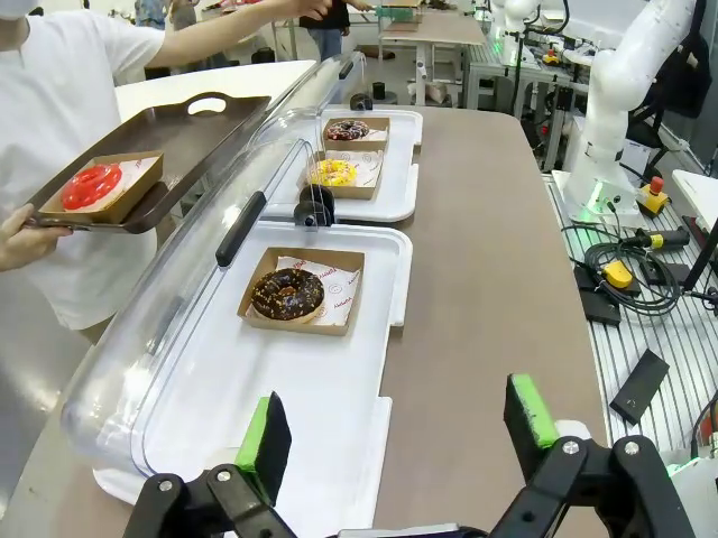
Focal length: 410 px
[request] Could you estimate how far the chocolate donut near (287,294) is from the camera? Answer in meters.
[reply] Around 0.509 meters.
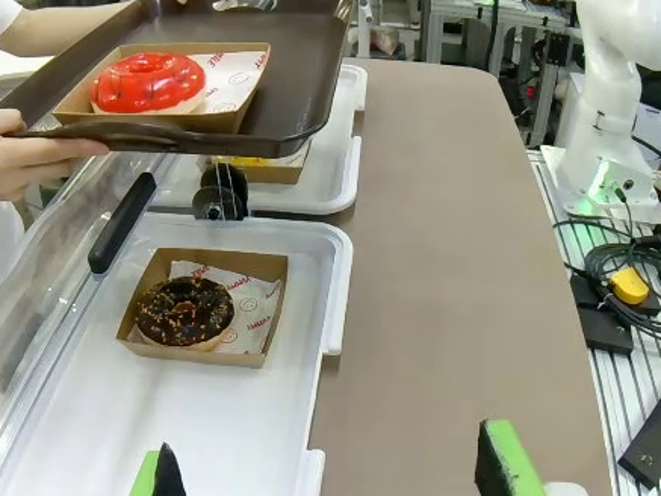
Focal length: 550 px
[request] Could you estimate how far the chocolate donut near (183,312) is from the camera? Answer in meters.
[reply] Around 0.497 meters.
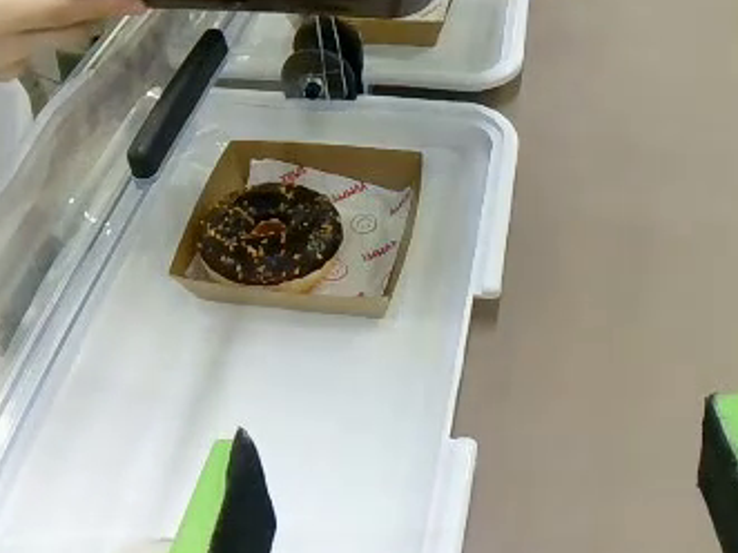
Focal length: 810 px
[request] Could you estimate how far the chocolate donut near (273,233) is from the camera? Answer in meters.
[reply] Around 0.516 meters.
